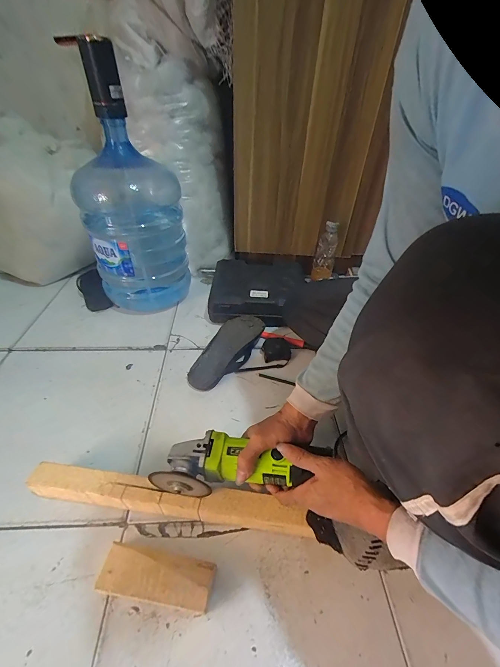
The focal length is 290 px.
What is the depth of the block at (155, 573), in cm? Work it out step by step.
Opposite edges: (103, 565), (211, 588)
True size ≈ 15.9 cm
Size in pixels = √((211 − 103)² + (588 − 565)²) = 110 px
Depth = focal length × true size ÷ size in pixels = 290 × 15.9 ÷ 110 = 41.9 cm
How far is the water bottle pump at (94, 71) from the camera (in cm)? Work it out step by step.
Opposite edges: (78, 35), (124, 118)
True size ≈ 20.2 cm
Size in pixels = √((124 − 78)² + (118 − 35)²) = 95 px
Depth = focal length × true size ÷ size in pixels = 290 × 20.2 ÷ 95 = 61.7 cm
